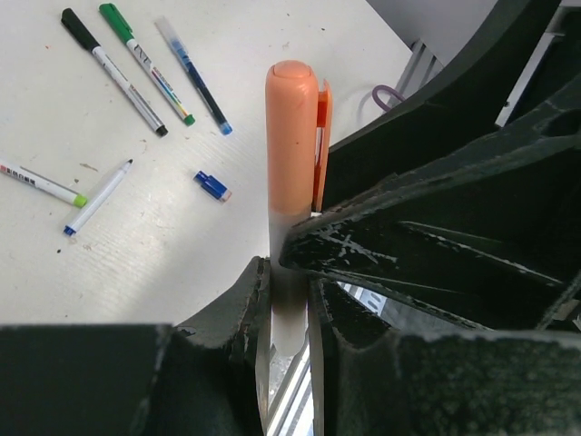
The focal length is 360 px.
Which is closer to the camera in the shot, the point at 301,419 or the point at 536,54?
the point at 536,54

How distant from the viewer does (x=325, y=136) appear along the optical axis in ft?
0.346

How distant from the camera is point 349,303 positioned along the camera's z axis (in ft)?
0.305

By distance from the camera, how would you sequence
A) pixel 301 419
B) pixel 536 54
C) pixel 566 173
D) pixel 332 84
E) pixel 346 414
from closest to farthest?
pixel 346 414, pixel 566 173, pixel 536 54, pixel 301 419, pixel 332 84

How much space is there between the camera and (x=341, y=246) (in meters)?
0.107

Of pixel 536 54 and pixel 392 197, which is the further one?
pixel 536 54

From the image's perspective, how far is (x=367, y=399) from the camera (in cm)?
4.9

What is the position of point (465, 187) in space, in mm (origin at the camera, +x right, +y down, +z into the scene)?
(47, -9, 96)

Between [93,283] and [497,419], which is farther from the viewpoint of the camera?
[93,283]

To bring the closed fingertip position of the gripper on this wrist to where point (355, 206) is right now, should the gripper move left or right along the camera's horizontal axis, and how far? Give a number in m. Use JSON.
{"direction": "right", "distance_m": 0.018}

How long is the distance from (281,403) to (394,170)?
30.7 centimetres

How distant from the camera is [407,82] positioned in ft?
1.896

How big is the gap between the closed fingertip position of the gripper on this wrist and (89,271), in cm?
23.1

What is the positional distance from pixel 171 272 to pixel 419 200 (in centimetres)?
28.4

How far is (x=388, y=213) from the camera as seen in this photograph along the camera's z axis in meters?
0.101

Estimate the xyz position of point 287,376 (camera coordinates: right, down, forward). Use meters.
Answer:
(-0.004, 0.163, 0.373)

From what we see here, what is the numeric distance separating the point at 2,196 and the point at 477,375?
355mm

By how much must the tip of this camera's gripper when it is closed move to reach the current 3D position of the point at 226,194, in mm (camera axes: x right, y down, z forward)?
(-66, -46, 218)

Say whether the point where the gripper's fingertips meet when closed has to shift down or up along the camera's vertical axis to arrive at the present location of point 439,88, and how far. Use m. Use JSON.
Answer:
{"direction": "up", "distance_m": 0.067}

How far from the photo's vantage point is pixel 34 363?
32 millimetres

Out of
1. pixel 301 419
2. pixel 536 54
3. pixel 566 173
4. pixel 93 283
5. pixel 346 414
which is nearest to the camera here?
pixel 346 414

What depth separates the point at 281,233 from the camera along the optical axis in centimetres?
11.5

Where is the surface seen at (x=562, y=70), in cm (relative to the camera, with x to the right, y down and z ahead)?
(9.0, -5.0, 11.7)

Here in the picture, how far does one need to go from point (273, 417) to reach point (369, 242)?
31.7 centimetres

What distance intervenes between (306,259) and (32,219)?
0.923ft

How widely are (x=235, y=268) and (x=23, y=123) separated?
0.226 meters

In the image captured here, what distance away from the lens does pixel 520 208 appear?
0.326ft
